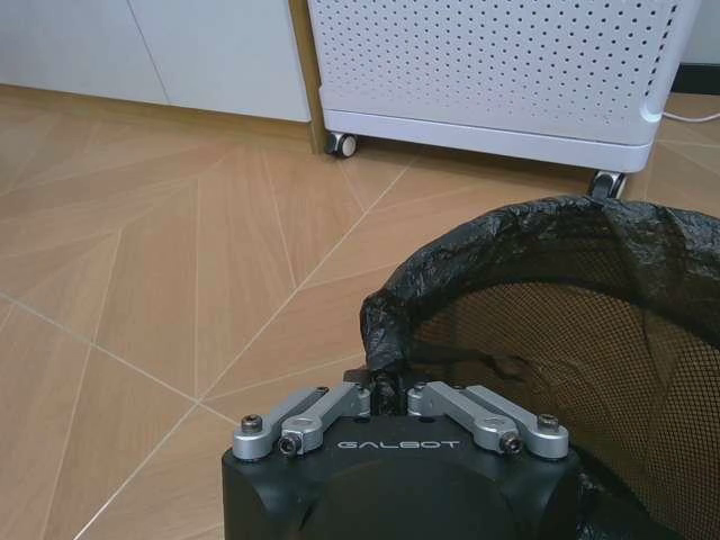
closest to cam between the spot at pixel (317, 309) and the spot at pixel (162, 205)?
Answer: The spot at pixel (317, 309)
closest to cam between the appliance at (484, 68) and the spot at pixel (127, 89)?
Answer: The appliance at (484, 68)
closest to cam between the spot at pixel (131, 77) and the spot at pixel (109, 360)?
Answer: The spot at pixel (109, 360)
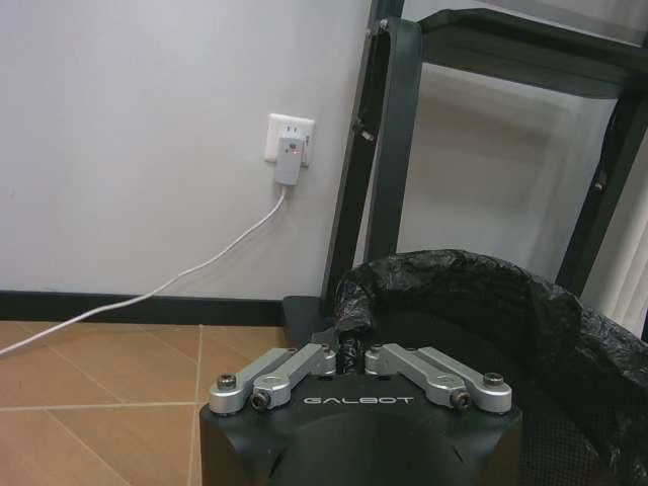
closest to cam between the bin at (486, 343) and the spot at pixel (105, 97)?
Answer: The bin at (486, 343)
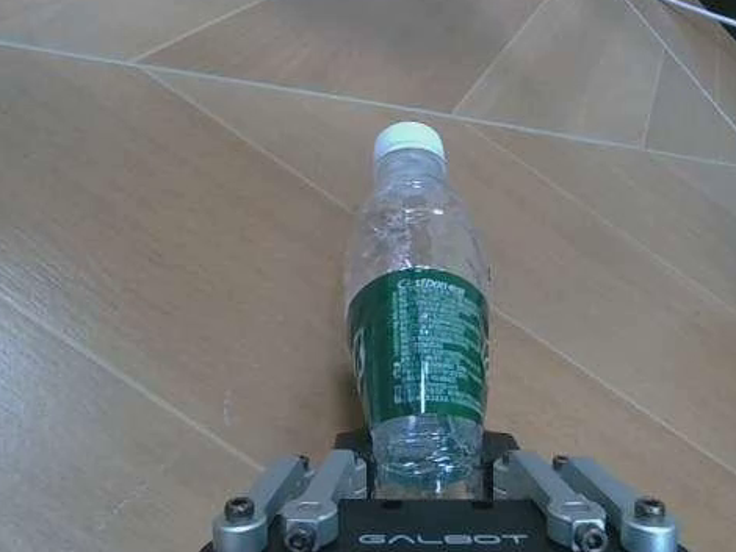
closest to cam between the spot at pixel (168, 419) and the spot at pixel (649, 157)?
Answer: The spot at pixel (168, 419)
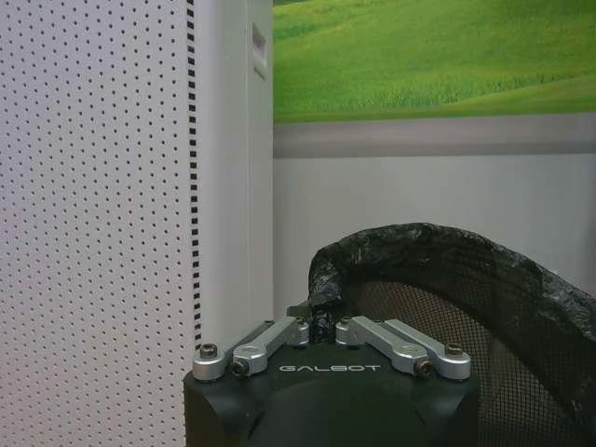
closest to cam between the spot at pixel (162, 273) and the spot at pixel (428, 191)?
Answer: The spot at pixel (162, 273)
